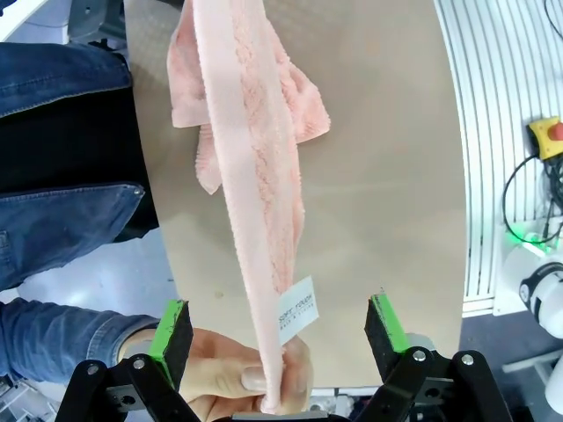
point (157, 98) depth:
22.5 in.
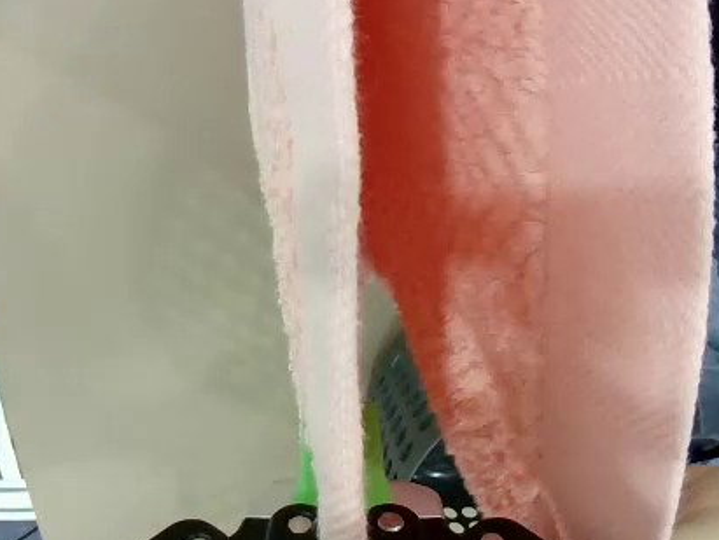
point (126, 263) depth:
19.0 in.
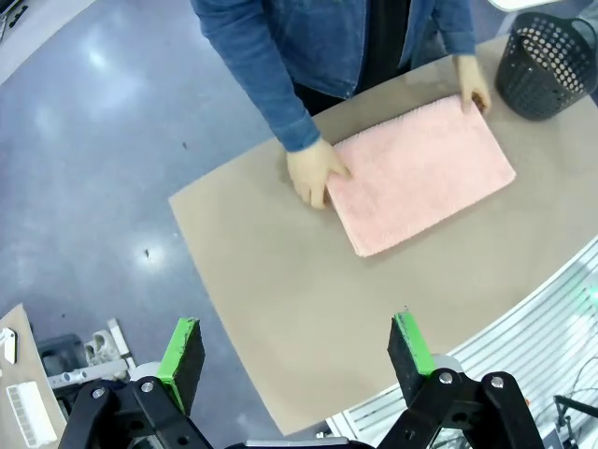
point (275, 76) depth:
20.9 in.
